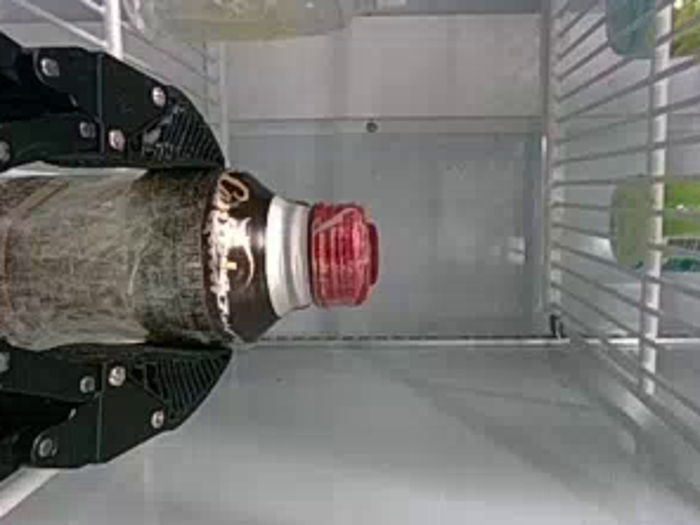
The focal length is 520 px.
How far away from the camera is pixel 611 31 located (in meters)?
0.303

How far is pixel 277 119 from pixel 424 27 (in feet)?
0.476

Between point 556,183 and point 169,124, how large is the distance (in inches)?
12.88

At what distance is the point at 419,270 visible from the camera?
44.8 centimetres

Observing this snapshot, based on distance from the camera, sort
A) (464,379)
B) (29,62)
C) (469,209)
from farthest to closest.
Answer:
(469,209) > (464,379) > (29,62)

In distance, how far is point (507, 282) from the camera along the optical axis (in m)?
0.442

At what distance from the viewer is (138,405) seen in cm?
14.4

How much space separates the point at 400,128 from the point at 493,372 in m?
0.215

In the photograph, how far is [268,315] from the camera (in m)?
0.188

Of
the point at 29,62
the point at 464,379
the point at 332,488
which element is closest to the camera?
the point at 29,62

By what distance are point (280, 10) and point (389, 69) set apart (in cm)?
17.2

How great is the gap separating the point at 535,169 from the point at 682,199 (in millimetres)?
171

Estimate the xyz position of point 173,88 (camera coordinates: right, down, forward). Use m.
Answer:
(-0.054, -0.054, 0.161)

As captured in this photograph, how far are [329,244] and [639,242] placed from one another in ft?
0.634

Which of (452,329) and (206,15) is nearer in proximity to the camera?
(206,15)

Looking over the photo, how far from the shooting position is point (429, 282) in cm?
44.9

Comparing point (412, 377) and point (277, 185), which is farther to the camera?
point (277, 185)

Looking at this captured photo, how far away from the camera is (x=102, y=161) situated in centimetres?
14.8

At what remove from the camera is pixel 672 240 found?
0.860ft

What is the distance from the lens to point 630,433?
257mm

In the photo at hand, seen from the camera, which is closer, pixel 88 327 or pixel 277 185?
pixel 88 327

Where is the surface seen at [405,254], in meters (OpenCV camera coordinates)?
(0.049, -0.007, 0.448)

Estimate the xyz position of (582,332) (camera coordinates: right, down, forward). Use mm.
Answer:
(185, 56, 396)
